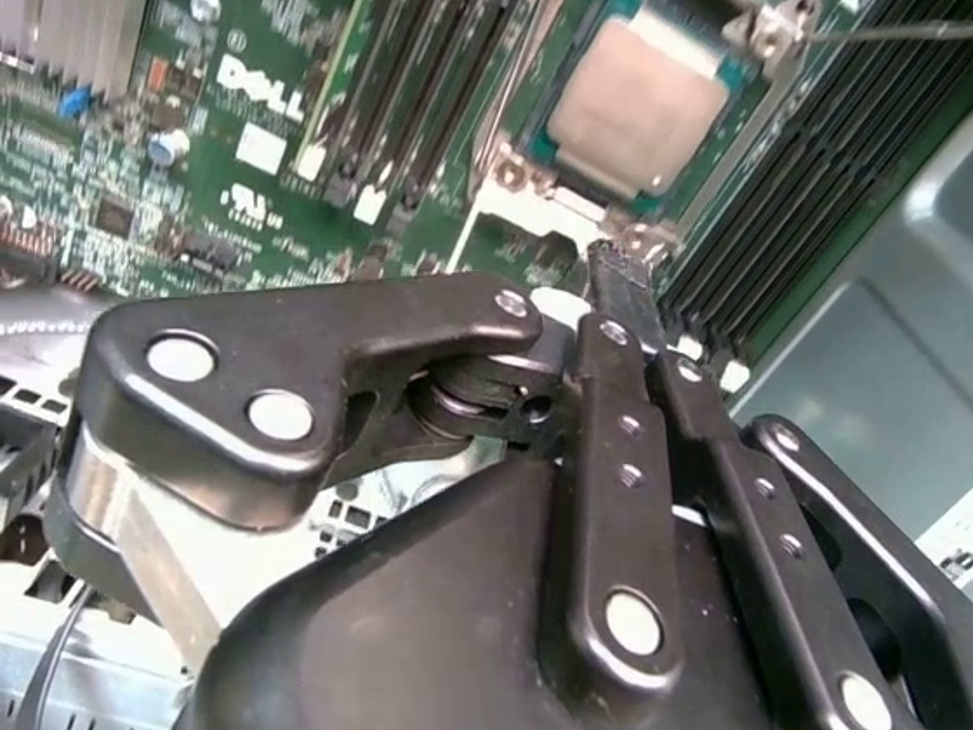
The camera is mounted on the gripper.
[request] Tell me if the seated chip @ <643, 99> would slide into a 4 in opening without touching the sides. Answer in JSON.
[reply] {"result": true}
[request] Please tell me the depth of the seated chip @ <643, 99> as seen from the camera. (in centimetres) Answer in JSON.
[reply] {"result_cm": 20.0}
